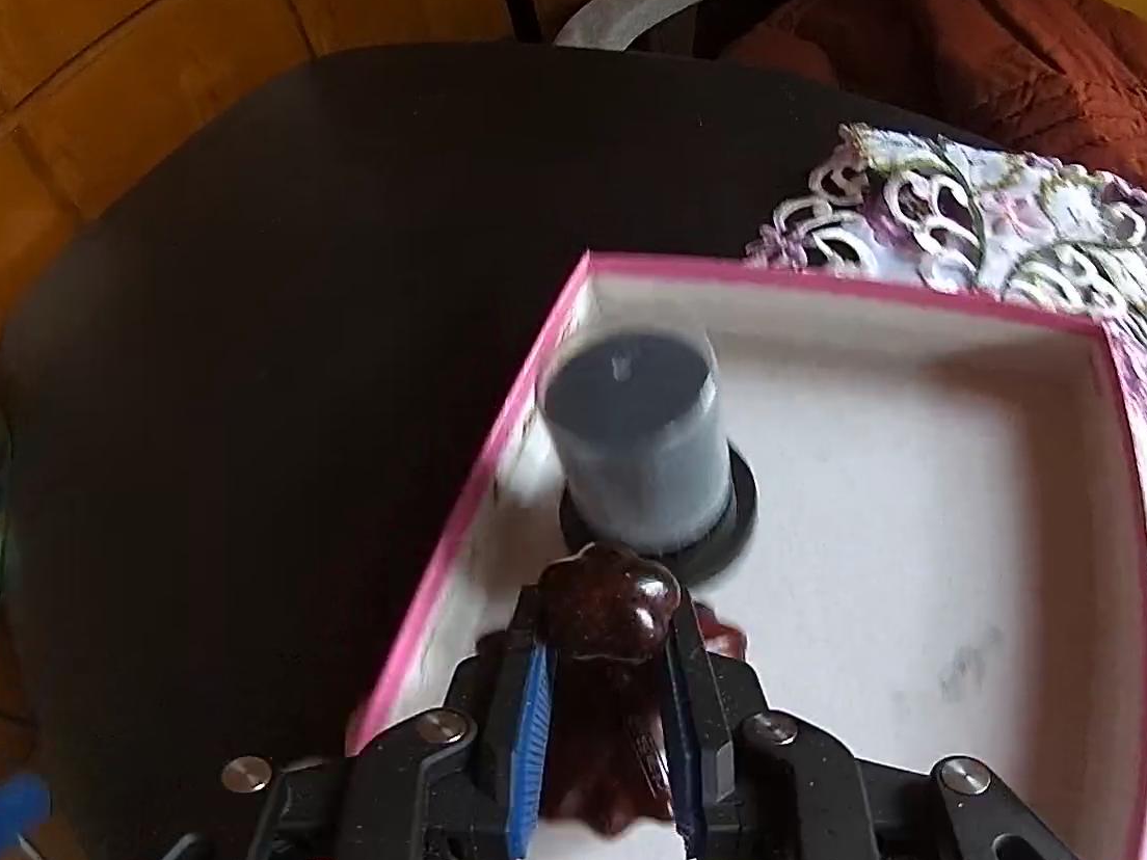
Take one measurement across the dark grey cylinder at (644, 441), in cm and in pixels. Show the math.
Physical size ≈ 3.8 cm
Edge pixels: (557, 456), (724, 429)
Size in the image = √((724 − 557)² + (456 − 429)²) = 169 px
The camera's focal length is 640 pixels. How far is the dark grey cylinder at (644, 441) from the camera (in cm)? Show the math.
Depth = focal length × physical size ÷ size in the image = 640 × 3.8 ÷ 169 = 14.4 cm
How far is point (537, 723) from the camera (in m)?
0.09
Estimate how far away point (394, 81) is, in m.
0.47
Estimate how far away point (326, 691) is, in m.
0.18
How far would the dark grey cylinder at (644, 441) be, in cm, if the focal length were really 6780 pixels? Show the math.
Depth = focal length × physical size ÷ size in the image = 6780 × 3.8 ÷ 169 = 152.4 cm
